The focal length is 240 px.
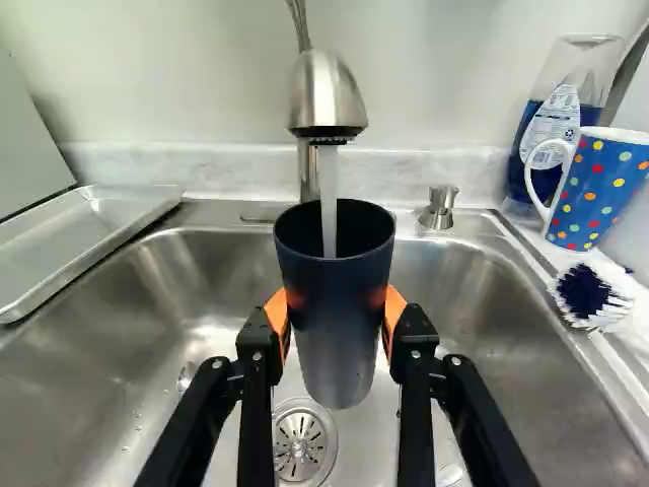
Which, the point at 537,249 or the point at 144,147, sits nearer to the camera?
the point at 537,249

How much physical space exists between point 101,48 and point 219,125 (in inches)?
8.30

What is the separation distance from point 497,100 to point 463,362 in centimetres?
43.2

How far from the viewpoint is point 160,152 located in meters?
0.45

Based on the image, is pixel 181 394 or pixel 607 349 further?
pixel 181 394

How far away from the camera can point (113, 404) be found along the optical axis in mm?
315

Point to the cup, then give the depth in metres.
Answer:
[335,294], 0.126 metres

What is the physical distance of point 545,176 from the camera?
34.1 cm

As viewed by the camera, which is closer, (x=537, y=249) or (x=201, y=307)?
(x=537, y=249)

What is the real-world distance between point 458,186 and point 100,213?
63.5 centimetres

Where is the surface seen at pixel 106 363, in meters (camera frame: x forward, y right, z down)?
(0.307, -0.295, 0.138)

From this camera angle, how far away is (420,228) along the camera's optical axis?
37.6cm

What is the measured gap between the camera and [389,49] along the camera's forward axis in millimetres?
351

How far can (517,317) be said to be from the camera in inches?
10.91

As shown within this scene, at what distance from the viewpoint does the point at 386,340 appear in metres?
0.15

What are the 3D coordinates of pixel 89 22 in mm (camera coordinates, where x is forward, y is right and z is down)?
(355, -388, -371)

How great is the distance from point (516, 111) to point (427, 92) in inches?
5.66

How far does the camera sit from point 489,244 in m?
0.34
